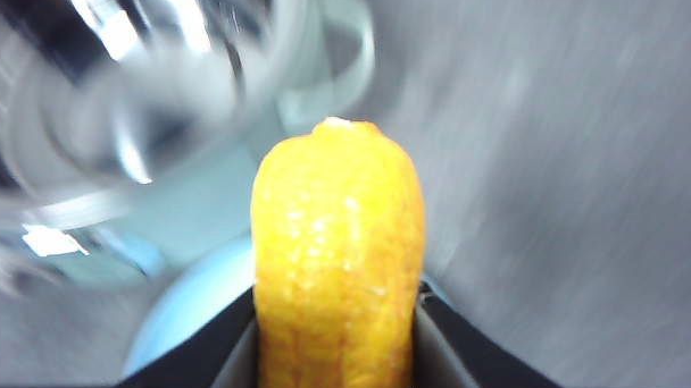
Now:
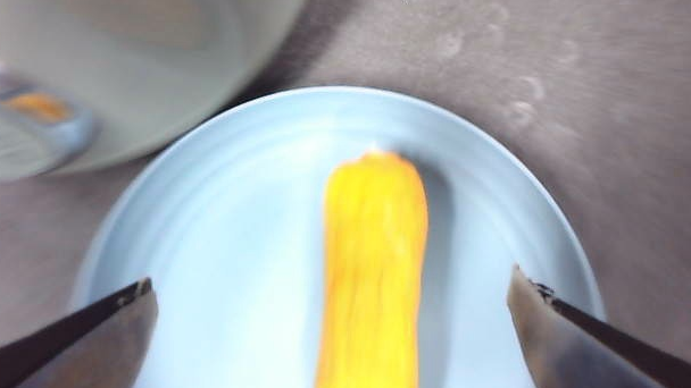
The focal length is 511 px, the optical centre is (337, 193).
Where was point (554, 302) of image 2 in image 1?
on the gripper
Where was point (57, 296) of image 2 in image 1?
[107, 361]
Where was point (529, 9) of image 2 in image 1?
[457, 185]
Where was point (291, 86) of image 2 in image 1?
hidden
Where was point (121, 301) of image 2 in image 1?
on the gripper
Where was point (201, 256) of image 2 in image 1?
hidden
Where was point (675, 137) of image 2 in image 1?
[541, 284]
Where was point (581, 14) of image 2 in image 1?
[489, 193]
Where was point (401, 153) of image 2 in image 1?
hidden
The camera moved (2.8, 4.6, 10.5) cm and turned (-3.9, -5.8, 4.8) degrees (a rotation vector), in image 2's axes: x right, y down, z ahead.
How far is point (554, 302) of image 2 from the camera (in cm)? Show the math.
In image 1: it moves with the camera, so can't triangulate
Depth by eye ≈ 11.7 cm
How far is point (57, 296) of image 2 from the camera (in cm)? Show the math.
In image 1: (107, 361)
Lens distortion: small
Corrected for the turn = (107, 361) rotated by (3.9, 5.8, -4.8) degrees = (183, 333)
Disparity in x = 183 − 57 = 126 px
Pixels from centre = 183 − 337 = -154 px
Depth = (focal length × move right − pixels from centre × move ahead) ÷ disparity = (511 × 2.8 − (-154) × 10.5) ÷ 126 = (1430.8 − (-1617)) ÷ 126 = 3047.8 ÷ 126 = 24.2 cm
